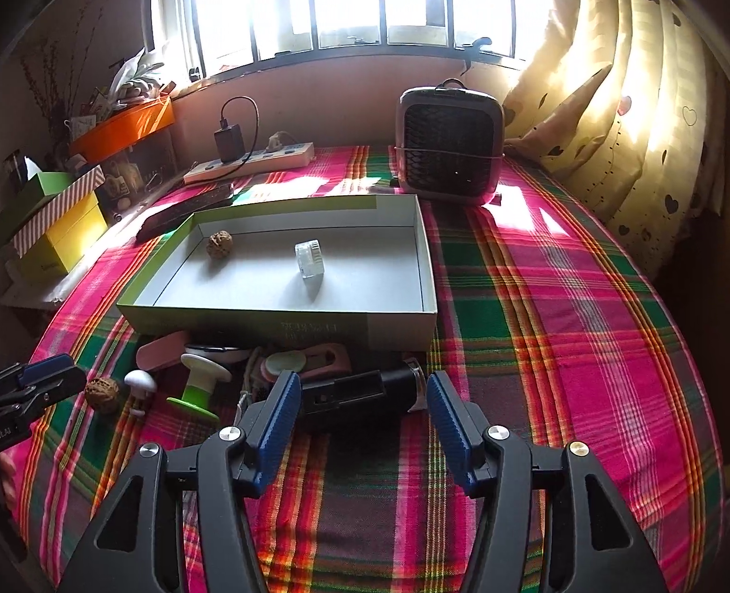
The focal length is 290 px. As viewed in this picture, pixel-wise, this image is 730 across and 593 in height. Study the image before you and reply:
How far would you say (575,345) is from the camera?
16.7 cm

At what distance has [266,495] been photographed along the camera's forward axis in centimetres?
11.5

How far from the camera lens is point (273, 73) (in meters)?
0.460

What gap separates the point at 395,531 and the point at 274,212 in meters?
0.278

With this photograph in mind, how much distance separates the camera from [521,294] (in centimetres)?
20.6

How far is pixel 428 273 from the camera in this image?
17.8 centimetres

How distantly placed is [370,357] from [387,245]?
0.115m

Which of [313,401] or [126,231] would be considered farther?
[126,231]

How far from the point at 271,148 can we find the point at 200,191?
149 mm

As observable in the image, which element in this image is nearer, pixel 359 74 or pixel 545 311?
pixel 545 311

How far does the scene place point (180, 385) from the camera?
0.162 metres

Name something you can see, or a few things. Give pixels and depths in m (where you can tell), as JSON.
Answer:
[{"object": "walnut", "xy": [220, 244], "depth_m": 0.245}, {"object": "small fan heater", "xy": [450, 144], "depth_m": 0.260}, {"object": "shallow white box", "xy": [401, 318], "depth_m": 0.152}, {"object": "small clear jar", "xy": [310, 258]}, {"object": "green-and-white spool", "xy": [199, 388], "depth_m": 0.136}]

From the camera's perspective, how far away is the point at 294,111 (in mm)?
518

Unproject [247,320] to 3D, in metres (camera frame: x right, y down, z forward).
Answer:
(-0.069, 0.014, 0.160)

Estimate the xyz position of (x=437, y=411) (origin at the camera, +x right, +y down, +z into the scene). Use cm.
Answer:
(2.7, 4.1, 9.7)

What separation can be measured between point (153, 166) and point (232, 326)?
2.007 feet

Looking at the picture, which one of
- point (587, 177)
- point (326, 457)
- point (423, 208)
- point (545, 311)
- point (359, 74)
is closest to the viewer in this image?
point (326, 457)

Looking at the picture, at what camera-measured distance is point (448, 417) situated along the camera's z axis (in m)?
0.085
